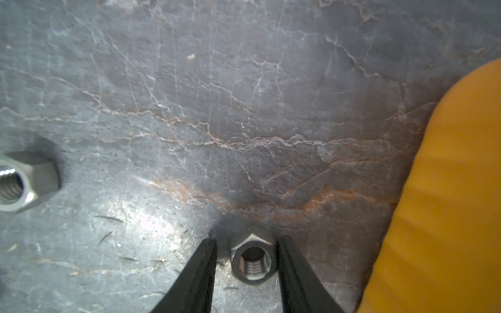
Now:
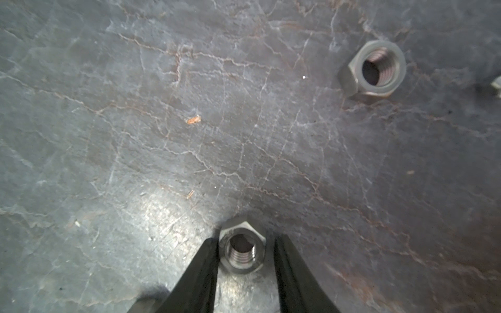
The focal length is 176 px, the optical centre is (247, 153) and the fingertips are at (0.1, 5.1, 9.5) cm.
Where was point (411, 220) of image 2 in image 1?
[205, 106]
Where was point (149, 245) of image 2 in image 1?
out of view
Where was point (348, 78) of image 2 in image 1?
out of view
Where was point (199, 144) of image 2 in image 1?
out of view
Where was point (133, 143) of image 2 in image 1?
out of view
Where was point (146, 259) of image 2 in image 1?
out of view
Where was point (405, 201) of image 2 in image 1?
[194, 89]
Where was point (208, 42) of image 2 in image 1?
out of view
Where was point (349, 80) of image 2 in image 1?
out of view
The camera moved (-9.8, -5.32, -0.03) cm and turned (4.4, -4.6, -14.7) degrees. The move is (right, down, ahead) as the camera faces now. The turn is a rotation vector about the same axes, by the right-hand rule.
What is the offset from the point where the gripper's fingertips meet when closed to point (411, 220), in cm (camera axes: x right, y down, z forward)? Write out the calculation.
Same point in image 1: (205, 106)
Lens distortion: small
Without the rotation = (205, 106) rotated by (-4.4, 4.6, 14.7) degrees = (231, 114)
Shift in x = 231 − 411 = -180 px
Pixels from centre = 231 − 247 = -16 px
Depth = (focal length × move right − pixels from centre × move ahead) ÷ shift = (176 × (-9.8) − (-16) × (-0.03)) ÷ (-180) = (-1724.8 − 0.48) ÷ (-180) = -1725.28 ÷ (-180) = 9.6 cm
Right of the camera ≈ 9.0 cm
Down from the camera ≈ 3.4 cm
Offset = (right, down, depth) − fingertips = (9.0, 3.4, 9.6) − (0.1, 5.1, 9.5) = (8.9, -1.7, 0.1) cm
Between the fingers? no
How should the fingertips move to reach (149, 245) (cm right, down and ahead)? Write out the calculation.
Same point in image 1: out of view, so can't triangulate
Depth by eye ≈ 10.2 cm
Right of the camera ≈ -5.7 cm
Down from the camera ≈ 5.0 cm
Offset = (right, down, depth) − fingertips = (-5.7, 5.0, 10.2) − (0.1, 5.1, 9.5) = (-5.8, -0.1, 0.7) cm
Between the fingers? no
